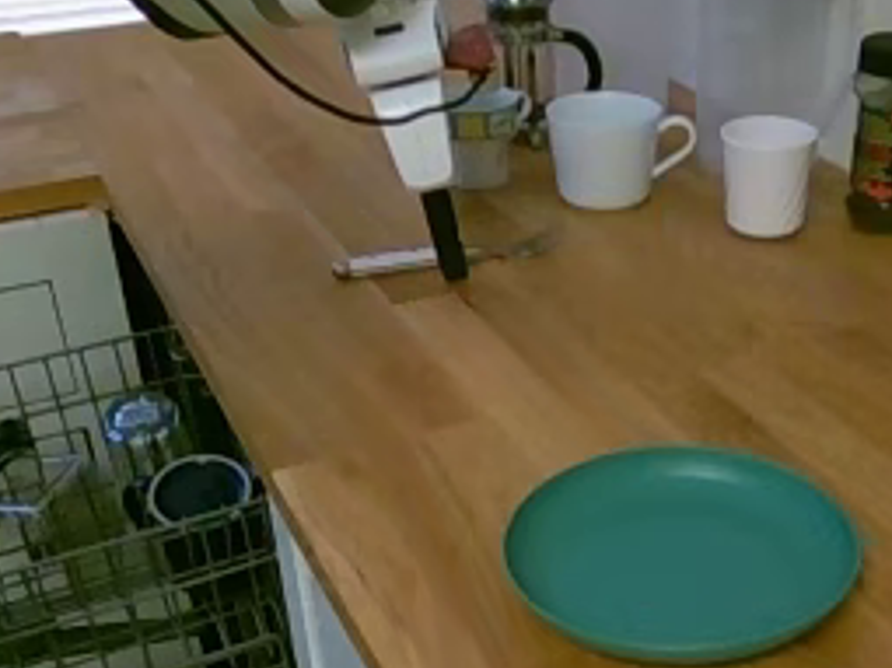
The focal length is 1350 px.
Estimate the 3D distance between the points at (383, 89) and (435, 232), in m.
0.13
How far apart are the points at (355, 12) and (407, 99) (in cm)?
7.5
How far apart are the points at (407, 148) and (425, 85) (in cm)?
4.5
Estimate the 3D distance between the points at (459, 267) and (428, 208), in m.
0.06
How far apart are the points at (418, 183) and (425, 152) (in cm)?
2.4
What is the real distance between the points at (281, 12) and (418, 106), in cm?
11.2
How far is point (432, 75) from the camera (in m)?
0.95
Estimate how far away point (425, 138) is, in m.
0.96
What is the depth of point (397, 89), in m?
0.95
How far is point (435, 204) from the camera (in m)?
1.03
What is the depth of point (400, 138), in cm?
95.5
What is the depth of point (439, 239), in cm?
105.0
